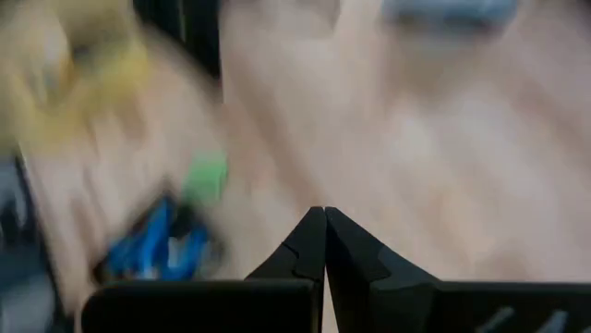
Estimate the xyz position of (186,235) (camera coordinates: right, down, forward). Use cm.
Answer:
(-12.5, 7.8, 34.3)

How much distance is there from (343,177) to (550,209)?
0.207 metres

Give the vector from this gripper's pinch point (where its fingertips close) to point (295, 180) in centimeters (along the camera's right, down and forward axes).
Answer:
(-1.1, -0.3, 25.4)

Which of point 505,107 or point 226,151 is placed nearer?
point 505,107

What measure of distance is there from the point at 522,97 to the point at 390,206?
0.591ft

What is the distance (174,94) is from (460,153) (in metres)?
0.381

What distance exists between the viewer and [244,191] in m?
0.379

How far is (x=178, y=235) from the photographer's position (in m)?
0.344

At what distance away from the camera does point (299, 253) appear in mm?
69

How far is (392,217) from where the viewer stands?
0.328 meters

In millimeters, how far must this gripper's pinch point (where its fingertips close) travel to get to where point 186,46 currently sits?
225

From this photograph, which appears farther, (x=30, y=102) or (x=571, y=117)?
(x=30, y=102)

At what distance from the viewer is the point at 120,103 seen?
1.490ft

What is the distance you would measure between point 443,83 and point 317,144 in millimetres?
159

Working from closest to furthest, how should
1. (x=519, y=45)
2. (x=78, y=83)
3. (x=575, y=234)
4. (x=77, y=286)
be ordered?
(x=575, y=234) < (x=519, y=45) < (x=77, y=286) < (x=78, y=83)

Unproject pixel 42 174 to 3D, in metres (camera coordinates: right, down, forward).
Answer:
(-0.404, 0.011, 0.471)

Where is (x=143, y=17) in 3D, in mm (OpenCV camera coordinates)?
(-128, -126, 249)

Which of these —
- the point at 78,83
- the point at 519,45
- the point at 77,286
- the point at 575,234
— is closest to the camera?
the point at 575,234

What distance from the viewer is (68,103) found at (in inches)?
15.80

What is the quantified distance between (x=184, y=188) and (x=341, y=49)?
10.68 inches

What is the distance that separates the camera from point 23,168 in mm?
484

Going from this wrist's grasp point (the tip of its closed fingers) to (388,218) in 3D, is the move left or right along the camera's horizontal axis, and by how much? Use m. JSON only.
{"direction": "right", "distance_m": 0.092}

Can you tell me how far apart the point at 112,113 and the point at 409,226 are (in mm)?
450

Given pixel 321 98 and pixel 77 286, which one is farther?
pixel 77 286

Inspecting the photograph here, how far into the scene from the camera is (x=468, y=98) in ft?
1.073

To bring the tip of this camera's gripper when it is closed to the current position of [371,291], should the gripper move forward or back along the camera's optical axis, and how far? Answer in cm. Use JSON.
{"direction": "back", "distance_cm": 5.3}

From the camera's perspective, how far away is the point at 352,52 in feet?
1.216
